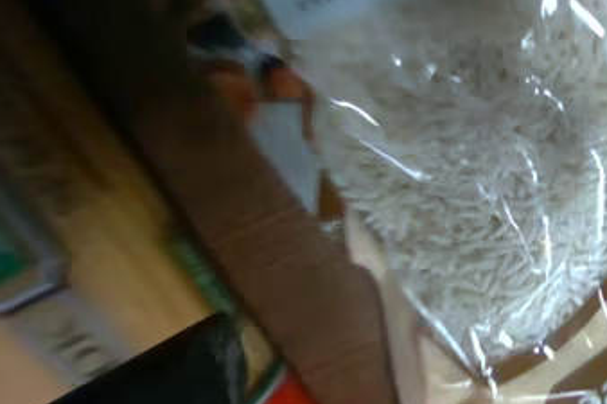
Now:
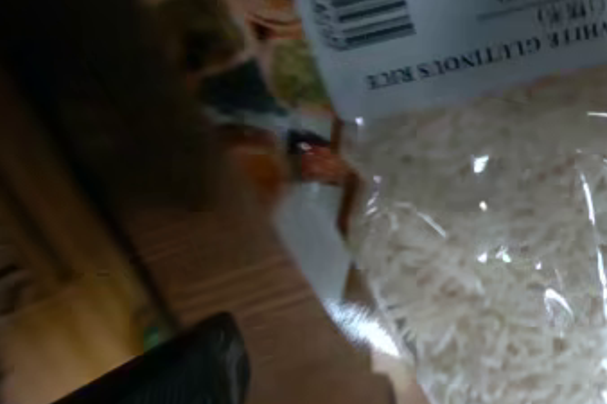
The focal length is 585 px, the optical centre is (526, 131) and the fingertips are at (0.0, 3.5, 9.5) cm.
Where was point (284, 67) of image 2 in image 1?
[243, 6]
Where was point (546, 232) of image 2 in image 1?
[465, 121]
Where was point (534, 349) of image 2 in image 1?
[475, 226]
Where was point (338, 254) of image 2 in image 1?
[307, 158]
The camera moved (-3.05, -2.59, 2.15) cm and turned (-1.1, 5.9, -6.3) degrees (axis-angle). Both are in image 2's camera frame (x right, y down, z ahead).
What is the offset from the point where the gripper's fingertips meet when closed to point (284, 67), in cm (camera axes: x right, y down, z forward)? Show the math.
Match in image 1: (243, 6)
Lens distortion: small
With the camera's turn undone = (243, 6) rotated by (1.1, -5.9, 6.3) degrees = (180, -49)
Disparity in y = -49 - 67 = -116 px
Pixels from centre = -49 - 131 = -180 px
Depth = (focal length * move down - pixels from centre * move ahead) / disparity = (585 * (-2.59) - (-180) * 2.15) / (-116) = (-1515.15 - (-387)) / (-116) = -1128.15 / (-116) = 9.7 cm
Right of the camera = (x - centre x) * depth / focal length = (284 - 526) * 9.7 / 585 = -4.0 cm
Down from the camera = (y - centre y) * depth / focal length = (67 - 131) * 9.7 / 585 = -1.1 cm
From the fingertips = (right, down, depth) - fingertips = (-4.0, -1.1, 9.7) - (0.0, 3.5, 9.5) = (-4.0, -4.6, 0.2) cm
Is that point where the fingertips would close? no
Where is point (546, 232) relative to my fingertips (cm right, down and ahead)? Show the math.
Match in image 1: (465, 121)
Lens distortion: small
With the camera's turn undone = (465, 121) rotated by (1.1, -5.9, 6.3) degrees = (405, 99)
Disparity in x = 405 - 546 = -141 px
Pixels from centre = 405 - 526 = -121 px
Depth = (focal length * move right - pixels from centre * move ahead) / disparity = (585 * (-3.05) - (-121) * 2.15) / (-141) = (-1784.25 - (-260.15)) / (-141) = -1524.1 / (-141) = 10.8 cm
Right of the camera = (x - centre x) * depth / focal length = (546 - 526) * 10.8 / 585 = 0.4 cm
Down from the camera = (y - centre y) * depth / focal length = (232 - 131) * 10.8 / 585 = 1.9 cm
From the fingertips = (right, down, depth) - fingertips = (0.4, 1.9, 10.8) - (0.0, 3.5, 9.5) = (0.4, -1.6, 1.3) cm
Is that point where the fingertips would close? no
